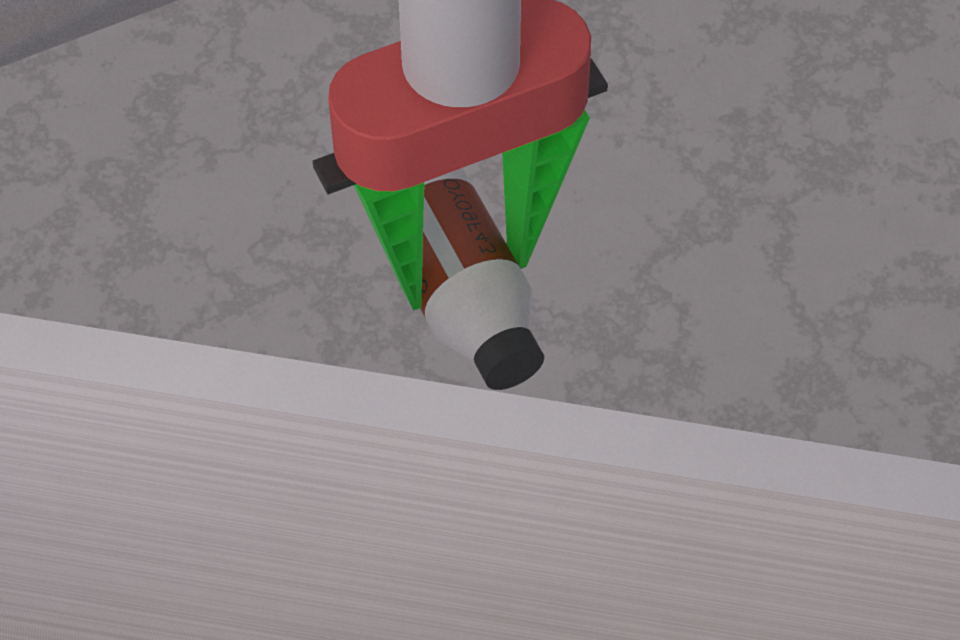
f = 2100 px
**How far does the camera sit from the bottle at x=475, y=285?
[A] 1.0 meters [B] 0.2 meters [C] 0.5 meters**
A

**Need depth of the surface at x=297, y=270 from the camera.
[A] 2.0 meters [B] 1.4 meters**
A

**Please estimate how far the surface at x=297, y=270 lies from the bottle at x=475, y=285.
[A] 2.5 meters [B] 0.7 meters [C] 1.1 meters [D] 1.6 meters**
C

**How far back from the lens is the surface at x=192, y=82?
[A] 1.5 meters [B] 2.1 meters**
B

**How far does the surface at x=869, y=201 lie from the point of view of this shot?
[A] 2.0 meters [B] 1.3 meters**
A

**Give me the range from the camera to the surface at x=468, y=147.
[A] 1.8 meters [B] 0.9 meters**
B

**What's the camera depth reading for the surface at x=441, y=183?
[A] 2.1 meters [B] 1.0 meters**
B

